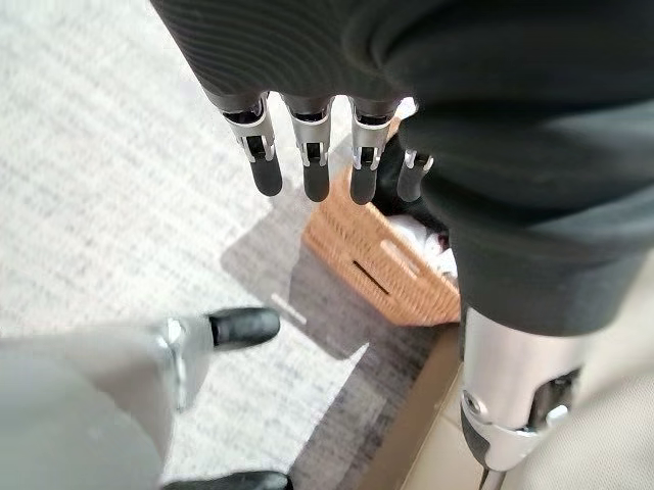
Q1. The spot at pixel (173, 21) closer than the spot at pixel (36, 375)? Format: JSON
A1. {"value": true}

Q2. Estimate the distance that separates the spot at pixel (81, 114) and the spot at pixel (266, 197). Report lengths in cm. Format: JSON
A2. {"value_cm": 31.2}

Q3. In terms of depth, which comes first from the camera: the spot at pixel (81, 114) or the spot at pixel (565, 364)? Format: JSON
A3. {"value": "spot at pixel (565, 364)"}

Q4. In this image, is the spot at pixel (289, 327) over 100 centimetres away from the camera? Format: JSON
A4. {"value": false}

Q5. Estimate the camera's range to the spot at pixel (266, 197). Report lengths in cm. Format: JSON
A5. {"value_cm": 58.5}

Q6. Looking at this photo, what's the depth of the spot at pixel (146, 197), in cm? Format: JSON
A6. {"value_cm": 51.7}

